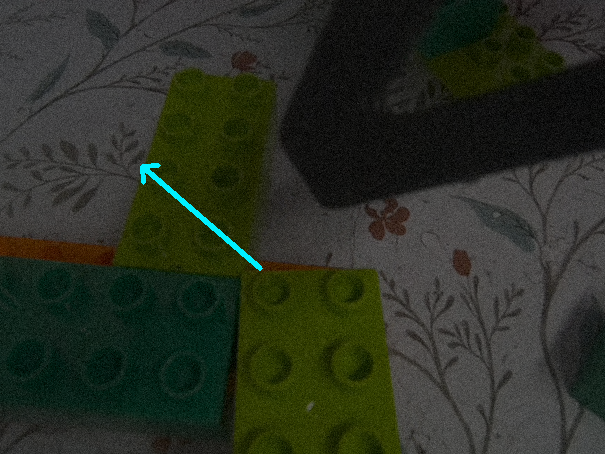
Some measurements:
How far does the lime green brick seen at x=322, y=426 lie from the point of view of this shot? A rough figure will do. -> ~3 inches
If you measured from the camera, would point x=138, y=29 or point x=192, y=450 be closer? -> point x=192, y=450
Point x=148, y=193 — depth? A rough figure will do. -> ~5 inches
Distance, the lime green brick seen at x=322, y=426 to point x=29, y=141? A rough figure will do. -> ~6 inches
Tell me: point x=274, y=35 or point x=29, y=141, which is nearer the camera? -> point x=29, y=141
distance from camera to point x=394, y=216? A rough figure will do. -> ~6 inches
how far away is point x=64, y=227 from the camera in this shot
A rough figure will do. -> ~6 inches
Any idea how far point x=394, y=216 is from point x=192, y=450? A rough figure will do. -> ~4 inches
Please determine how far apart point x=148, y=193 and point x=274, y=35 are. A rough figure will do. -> ~5 inches
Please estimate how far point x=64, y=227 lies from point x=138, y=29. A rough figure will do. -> ~4 inches
